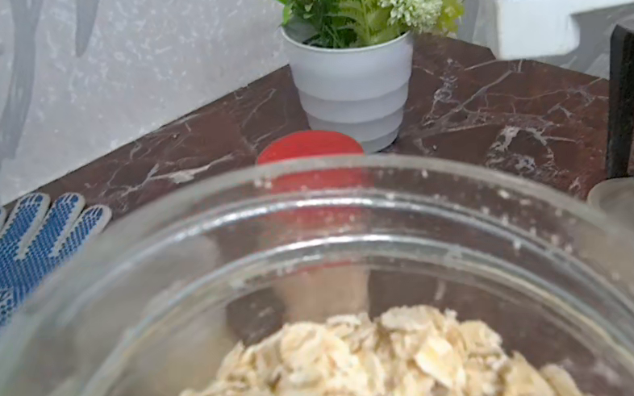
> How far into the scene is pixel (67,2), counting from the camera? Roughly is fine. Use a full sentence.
Relative to the camera, pixel (67,2) sits at a depth of 23 in.
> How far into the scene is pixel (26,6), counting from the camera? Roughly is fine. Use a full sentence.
Relative to the camera, pixel (26,6) sits at a depth of 22 in.
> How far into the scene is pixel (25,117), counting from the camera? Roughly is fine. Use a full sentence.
Relative to the camera, pixel (25,117) sits at a depth of 23 in.
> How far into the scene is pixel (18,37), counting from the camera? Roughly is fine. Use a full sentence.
Relative to the camera, pixel (18,37) sits at a depth of 22 in.
